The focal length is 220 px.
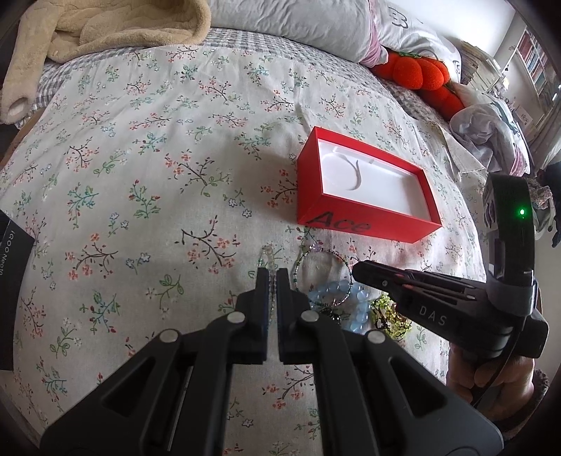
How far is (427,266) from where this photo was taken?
0.238m

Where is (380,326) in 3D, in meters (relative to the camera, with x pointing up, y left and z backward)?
(-0.107, -0.112, -0.180)

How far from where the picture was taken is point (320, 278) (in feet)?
0.663

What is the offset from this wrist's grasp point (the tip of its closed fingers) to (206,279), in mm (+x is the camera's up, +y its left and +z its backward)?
(-15, 55, -42)

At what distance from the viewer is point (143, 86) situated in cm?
29.0

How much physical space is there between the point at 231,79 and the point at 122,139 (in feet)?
0.715

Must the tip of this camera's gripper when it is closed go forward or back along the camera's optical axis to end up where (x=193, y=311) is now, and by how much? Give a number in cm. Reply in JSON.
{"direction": "forward", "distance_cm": 2.8}

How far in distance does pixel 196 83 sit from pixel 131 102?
121mm

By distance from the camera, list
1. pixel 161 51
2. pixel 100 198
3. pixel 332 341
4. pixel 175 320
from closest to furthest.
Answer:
pixel 332 341 < pixel 175 320 < pixel 100 198 < pixel 161 51

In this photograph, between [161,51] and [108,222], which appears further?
[161,51]

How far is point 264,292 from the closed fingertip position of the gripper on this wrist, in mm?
37

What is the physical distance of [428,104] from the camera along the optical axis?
1.933ft

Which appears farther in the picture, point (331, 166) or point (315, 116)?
point (315, 116)

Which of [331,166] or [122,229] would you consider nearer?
[122,229]

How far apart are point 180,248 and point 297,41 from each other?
702mm

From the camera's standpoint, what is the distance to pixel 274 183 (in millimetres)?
239

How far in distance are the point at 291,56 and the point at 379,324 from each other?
0.521 meters

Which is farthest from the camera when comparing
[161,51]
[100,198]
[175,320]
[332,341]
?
[161,51]

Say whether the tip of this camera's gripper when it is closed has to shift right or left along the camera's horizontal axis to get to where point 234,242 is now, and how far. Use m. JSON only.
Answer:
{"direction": "left", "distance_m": 0.034}

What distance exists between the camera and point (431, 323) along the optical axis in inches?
3.22

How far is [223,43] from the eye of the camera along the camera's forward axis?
1.098ft

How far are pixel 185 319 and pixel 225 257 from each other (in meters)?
0.065

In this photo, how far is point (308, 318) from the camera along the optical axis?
2.93 inches

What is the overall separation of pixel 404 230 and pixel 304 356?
0.214 metres

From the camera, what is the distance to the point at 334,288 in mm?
196

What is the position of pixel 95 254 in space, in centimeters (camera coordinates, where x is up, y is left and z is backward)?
(-3.0, 15.9, -14.6)

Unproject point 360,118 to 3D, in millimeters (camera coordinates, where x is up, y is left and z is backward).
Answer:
(208, -182, -376)
